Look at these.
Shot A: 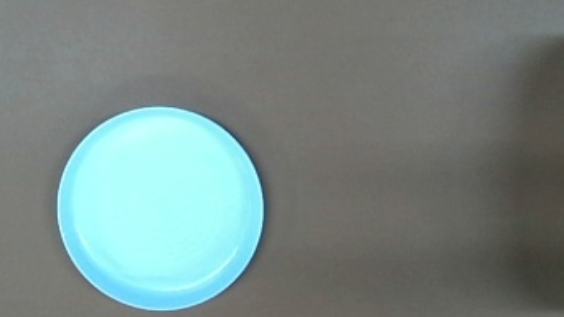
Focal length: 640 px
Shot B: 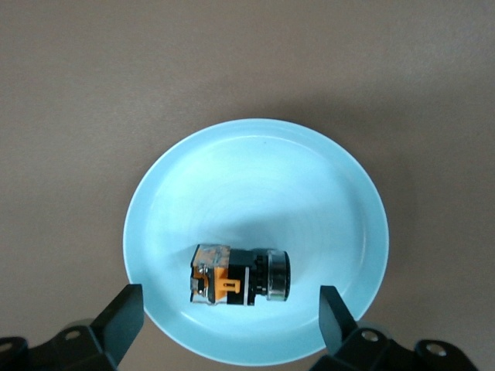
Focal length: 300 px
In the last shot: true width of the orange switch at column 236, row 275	3.6 cm.
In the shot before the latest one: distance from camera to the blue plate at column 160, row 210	58.9 cm.
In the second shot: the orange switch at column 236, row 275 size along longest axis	6.5 cm.
